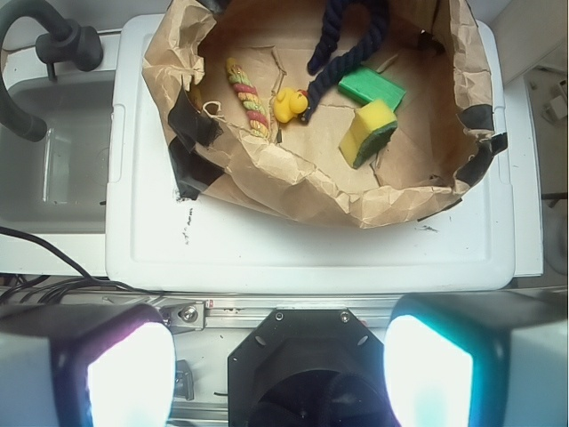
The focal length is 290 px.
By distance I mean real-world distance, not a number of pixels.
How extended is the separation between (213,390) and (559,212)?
0.420 metres

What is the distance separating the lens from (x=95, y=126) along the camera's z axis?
315 mm

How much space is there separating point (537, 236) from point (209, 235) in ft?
1.113

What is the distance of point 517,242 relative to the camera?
0.931 ft

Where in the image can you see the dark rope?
(371,40)

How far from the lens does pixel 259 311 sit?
11.05 inches

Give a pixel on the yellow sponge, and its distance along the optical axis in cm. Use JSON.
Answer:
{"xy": [369, 132], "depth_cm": 24.4}

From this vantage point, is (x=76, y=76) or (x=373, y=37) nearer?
(x=373, y=37)

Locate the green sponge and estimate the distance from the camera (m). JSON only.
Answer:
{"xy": [371, 86], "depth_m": 0.279}

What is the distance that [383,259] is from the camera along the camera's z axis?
0.274 m

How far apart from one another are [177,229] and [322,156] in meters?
0.159

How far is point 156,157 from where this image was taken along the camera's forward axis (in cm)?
28.4

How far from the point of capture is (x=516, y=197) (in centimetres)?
28.8

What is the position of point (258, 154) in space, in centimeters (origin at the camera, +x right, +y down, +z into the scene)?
(-0.7, -3.8, 17.6)

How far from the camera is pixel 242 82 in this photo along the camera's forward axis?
28.0 centimetres

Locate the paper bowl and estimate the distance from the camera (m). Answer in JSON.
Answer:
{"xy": [268, 164], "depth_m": 0.175}

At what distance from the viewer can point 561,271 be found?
0.961ft

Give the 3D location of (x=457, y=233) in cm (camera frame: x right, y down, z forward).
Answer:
(18.1, 1.5, 27.6)

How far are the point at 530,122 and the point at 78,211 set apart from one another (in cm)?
50.6
